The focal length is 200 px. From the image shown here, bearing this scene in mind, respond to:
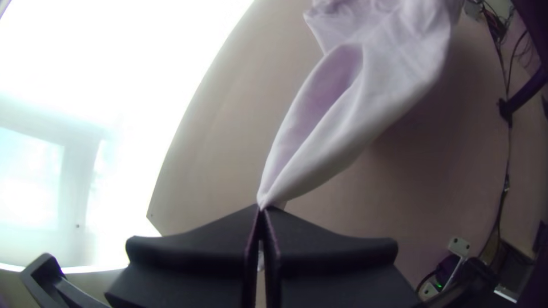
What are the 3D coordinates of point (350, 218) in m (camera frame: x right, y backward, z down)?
(0.140, -0.274, 0.095)

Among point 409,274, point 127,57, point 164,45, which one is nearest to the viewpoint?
point 409,274

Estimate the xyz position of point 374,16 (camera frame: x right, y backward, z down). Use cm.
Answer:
(24.3, -28.5, -30.0)

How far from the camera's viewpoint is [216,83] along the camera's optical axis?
0.455 metres

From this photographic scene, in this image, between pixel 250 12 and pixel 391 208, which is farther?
pixel 250 12

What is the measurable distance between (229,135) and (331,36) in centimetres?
29.6

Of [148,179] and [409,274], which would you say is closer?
[409,274]

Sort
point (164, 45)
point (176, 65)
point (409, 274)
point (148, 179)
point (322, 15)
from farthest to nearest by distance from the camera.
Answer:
point (148, 179)
point (176, 65)
point (164, 45)
point (322, 15)
point (409, 274)

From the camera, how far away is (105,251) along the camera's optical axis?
52.3 centimetres

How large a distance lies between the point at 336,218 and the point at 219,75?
414 millimetres

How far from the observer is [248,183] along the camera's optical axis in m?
0.363

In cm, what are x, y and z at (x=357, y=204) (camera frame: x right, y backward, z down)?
(15.1, -27.4, 7.3)

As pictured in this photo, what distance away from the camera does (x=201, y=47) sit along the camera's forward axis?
553mm

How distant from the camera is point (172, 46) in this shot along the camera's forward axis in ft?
1.575

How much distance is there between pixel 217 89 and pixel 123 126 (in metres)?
0.303

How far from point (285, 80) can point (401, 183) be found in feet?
0.938

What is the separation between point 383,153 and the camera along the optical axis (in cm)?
26.9

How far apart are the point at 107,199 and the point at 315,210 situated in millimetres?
620

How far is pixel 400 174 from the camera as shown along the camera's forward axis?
0.823 feet

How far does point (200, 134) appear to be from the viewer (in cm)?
44.2

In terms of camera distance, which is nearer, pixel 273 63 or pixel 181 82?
pixel 273 63

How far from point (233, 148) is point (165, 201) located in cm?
24.3

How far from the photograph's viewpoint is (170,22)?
433 mm
